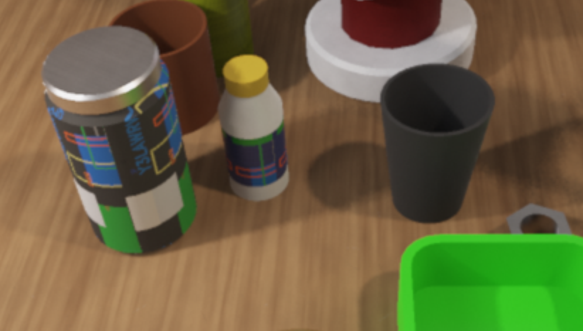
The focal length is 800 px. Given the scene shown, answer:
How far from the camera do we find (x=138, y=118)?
0.49m

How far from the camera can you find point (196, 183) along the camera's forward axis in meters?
0.63

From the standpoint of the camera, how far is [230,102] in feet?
1.83

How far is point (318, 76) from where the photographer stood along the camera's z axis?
2.296 feet

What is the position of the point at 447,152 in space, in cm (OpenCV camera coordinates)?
(9.9, -0.8, 52.1)

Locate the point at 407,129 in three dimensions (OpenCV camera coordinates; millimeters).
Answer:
(73, -22, 514)

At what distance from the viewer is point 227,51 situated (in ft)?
2.31

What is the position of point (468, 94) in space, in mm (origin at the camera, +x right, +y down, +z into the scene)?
(120, -48, 558)

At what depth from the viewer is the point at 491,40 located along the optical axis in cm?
73.0

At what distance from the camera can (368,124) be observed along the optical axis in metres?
0.66

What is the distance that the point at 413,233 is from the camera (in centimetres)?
57.6

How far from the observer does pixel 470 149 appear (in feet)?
1.73
